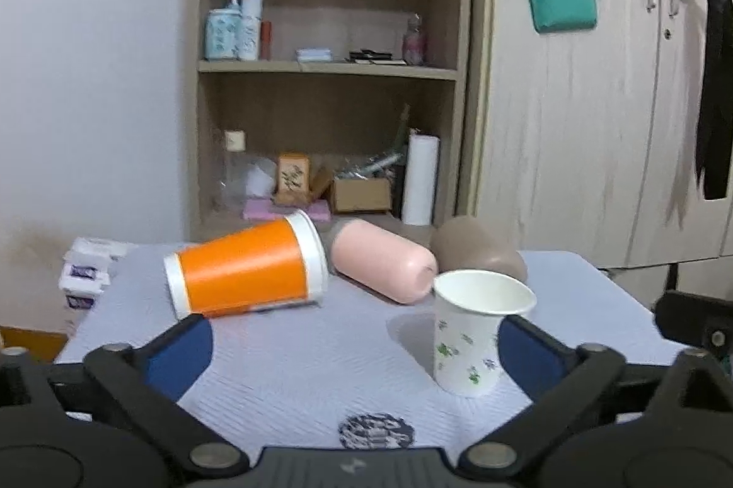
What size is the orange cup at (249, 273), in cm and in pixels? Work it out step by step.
Real size ≈ 14.0 cm
Endpoints: (172, 297), (323, 251)
Apparent size = √((323 - 172)² + (297 - 251)²) = 158 px
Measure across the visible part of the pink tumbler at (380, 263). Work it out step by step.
Real size ≈ 6.0 cm
Endpoints: (369, 287), (394, 234)
Apparent size = √((394 - 369)² + (287 - 234)²) = 59 px
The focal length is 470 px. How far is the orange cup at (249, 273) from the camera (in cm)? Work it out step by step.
Distance from the camera = focal length · real size / apparent size = 470 · 14.0 / 158 = 41.6 cm
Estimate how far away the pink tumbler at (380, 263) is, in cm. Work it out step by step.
Distance from the camera = focal length · real size / apparent size = 470 · 6.0 / 59 = 47.8 cm
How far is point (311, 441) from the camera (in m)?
0.279
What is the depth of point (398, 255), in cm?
45.9
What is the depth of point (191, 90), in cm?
78.5
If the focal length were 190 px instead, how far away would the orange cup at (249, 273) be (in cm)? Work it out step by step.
Distance from the camera = focal length · real size / apparent size = 190 · 14.0 / 158 = 16.8 cm
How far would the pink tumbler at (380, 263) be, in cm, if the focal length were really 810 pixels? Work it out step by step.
Distance from the camera = focal length · real size / apparent size = 810 · 6.0 / 59 = 82.4 cm
